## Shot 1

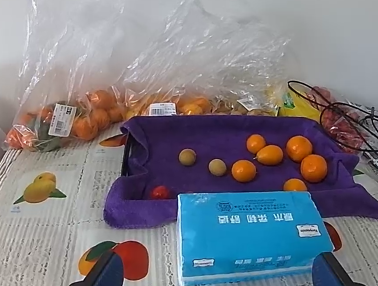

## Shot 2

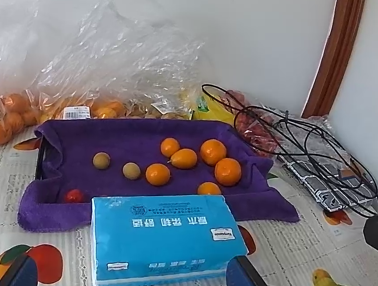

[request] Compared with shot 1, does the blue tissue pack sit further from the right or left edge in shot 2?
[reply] right
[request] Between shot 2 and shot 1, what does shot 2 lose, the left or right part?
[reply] left
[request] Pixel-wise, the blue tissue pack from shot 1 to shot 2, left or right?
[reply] left
